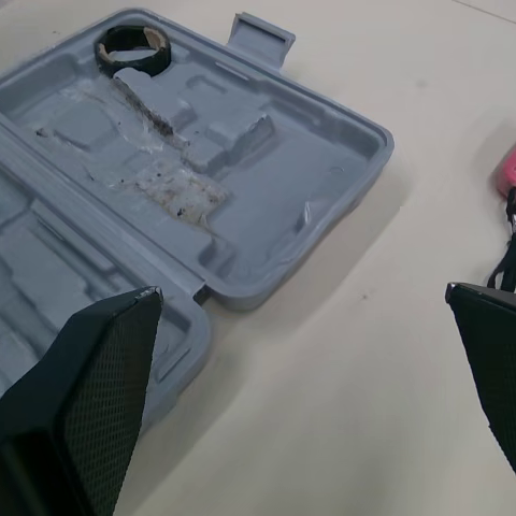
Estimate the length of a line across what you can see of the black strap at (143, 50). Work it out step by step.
Actual size ≈ 4.4 cm
Opposite edges: (95, 52), (170, 50)
Size in the image = √((170 − 95)² + (52 − 50)²) = 75 px
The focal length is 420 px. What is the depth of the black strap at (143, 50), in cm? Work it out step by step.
Distance from the camera = focal length × actual size / size in the image = 420 × 4.4 / 75 = 24.6 cm
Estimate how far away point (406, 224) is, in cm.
20.1
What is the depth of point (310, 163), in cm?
21.3
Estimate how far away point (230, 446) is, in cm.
14.7
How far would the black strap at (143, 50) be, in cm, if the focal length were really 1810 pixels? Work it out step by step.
Distance from the camera = focal length × actual size / size in the image = 1810 × 4.4 / 75 = 106.2 cm
